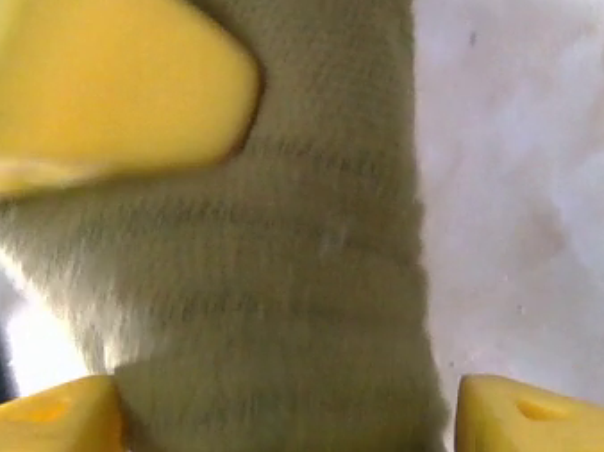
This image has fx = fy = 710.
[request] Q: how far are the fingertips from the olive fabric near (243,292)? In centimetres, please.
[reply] Around 2.0 cm
